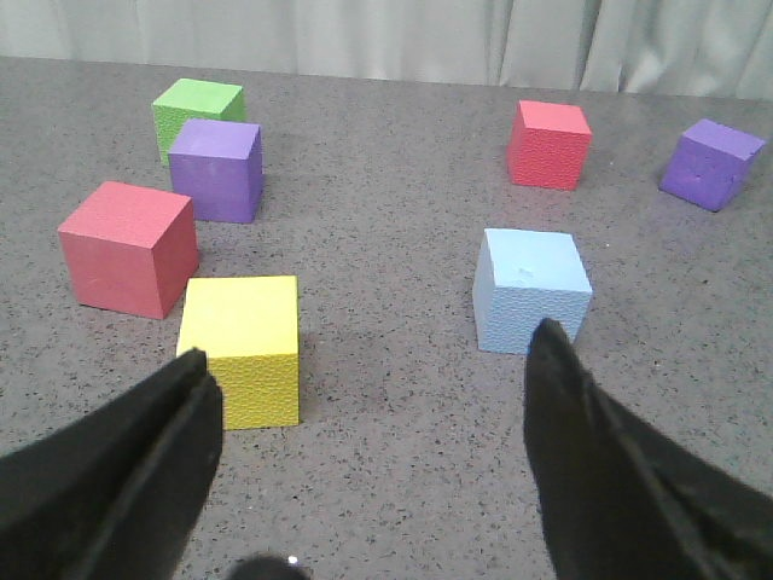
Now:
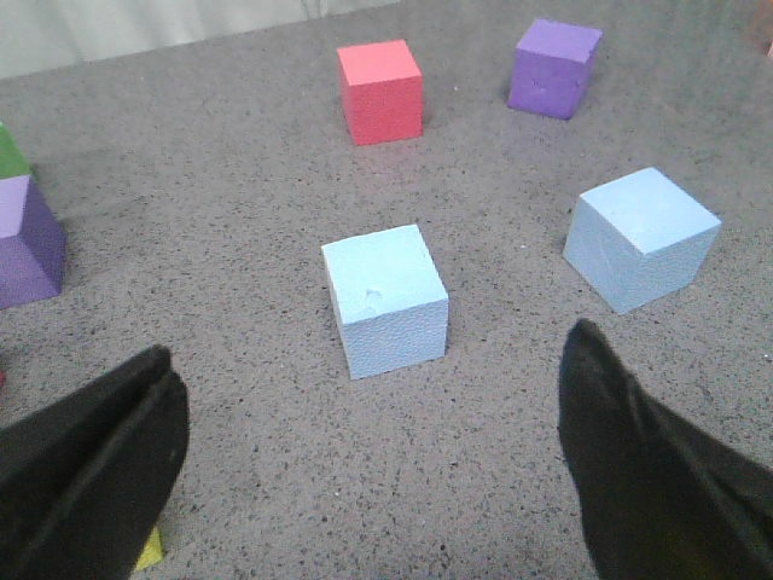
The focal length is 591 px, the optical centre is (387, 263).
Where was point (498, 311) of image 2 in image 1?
[623, 338]
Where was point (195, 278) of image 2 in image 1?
[359, 241]
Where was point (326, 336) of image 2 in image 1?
[462, 313]
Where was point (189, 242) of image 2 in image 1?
[359, 215]
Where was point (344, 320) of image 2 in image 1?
[497, 283]
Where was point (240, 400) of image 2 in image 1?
[381, 336]
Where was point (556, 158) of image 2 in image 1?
[698, 238]
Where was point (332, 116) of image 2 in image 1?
[496, 158]
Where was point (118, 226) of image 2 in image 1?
[305, 190]
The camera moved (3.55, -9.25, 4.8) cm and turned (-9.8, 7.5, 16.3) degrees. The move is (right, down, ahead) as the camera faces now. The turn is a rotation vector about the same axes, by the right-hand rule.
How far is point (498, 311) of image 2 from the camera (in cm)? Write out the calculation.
Match in image 1: (623, 338)
Lens distortion: small
Without the rotation = (623, 338) rotated by (9.8, -7.5, -16.3) degrees = (535, 181)
Shift in y = 181 - 311 = -130 px
Pixels from centre = 181 - 263 = -82 px
Depth = (focal length * move down - pixels from centre * move ahead) / shift = (591 * (-9.25) - (-82) * 4.8) / (-130) = (-5466.75 - (-393.6)) / (-130) = -5073.15 / (-130) = 39.0 cm
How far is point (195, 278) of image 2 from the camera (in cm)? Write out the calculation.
Match in image 1: (359, 241)
Lens distortion: small
Without the rotation = (359, 241) rotated by (9.8, -7.5, -16.3) degrees = (260, 159)
Shift in y = 159 - 278 = -119 px
Pixels from centre = 159 - 263 = -104 px
Depth = (focal length * move down - pixels from centre * move ahead) / shift = (591 * (-9.25) - (-104) * 4.8) / (-119) = (-5466.75 - (-499.2)) / (-119) = -4967.55 / (-119) = 41.7 cm
